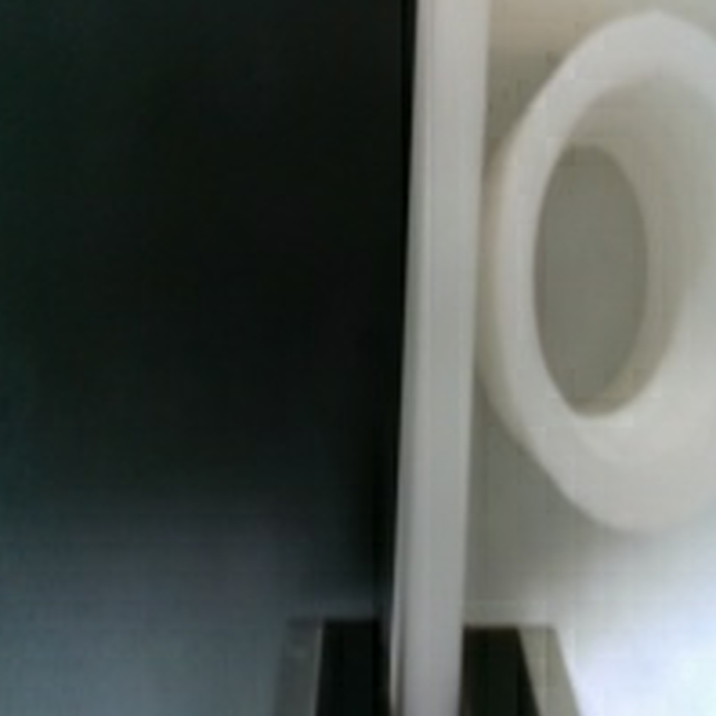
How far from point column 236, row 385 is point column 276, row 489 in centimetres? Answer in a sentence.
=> That's roughly 1.2 cm.
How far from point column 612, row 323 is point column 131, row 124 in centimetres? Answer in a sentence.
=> That's roughly 9.5 cm.
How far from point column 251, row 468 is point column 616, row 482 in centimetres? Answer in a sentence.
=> That's roughly 6.4 cm.
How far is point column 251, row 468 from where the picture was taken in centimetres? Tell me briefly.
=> Looks like 9.9 cm.
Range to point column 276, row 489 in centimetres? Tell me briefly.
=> Somewhere near 9.9 cm.
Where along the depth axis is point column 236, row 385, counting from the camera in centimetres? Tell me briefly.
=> Estimated at 9.8 cm.
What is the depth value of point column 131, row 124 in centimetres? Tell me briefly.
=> Around 9.6 cm.
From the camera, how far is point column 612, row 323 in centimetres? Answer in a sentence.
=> I'd estimate 11.9 cm.
